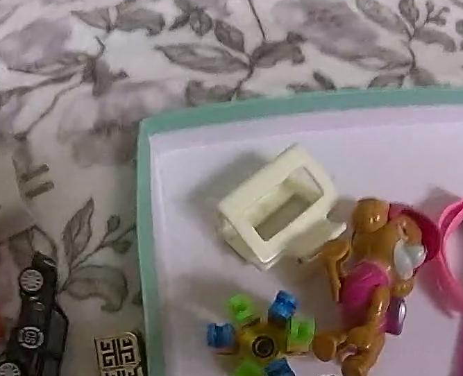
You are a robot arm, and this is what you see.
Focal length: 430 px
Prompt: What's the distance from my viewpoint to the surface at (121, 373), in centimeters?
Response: approx. 16.6 centimeters

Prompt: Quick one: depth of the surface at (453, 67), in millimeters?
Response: approx. 270 millimeters

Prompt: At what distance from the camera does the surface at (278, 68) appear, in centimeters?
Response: approx. 26.4 centimeters

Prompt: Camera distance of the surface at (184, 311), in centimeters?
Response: approx. 19.1 centimeters

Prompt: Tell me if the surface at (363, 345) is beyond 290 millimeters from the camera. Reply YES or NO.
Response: NO

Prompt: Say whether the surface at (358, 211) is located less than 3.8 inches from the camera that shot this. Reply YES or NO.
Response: NO

